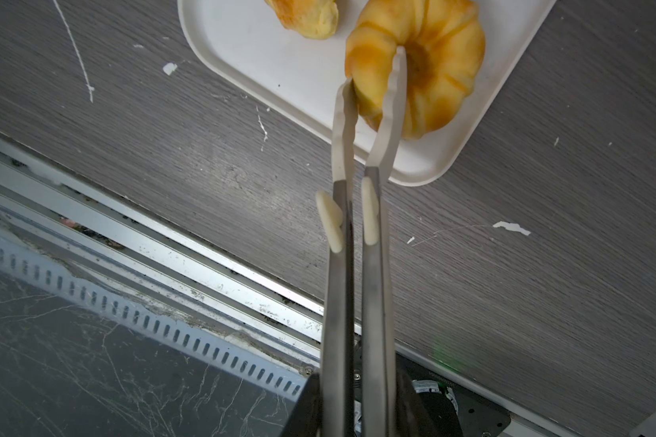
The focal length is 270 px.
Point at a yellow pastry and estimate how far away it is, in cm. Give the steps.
Pixel: (431, 24)
Edge pixels: (344, 66), (480, 66)
Apparent span = 480 − 344 = 136 px
Physical span ≈ 7.9 cm
Depth = focal length × physical span ÷ apparent span = 270 × 7.9 ÷ 136 = 15.7 cm
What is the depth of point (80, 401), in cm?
32.4
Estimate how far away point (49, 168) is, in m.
0.234
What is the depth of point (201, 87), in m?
0.210
